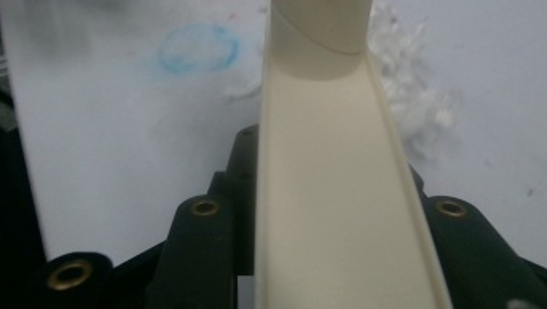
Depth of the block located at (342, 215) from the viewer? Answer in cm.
7

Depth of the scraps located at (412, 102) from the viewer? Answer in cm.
19

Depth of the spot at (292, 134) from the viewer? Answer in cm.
9

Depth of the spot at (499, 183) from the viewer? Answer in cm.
16

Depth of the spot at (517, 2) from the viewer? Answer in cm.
23

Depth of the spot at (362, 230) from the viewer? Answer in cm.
7

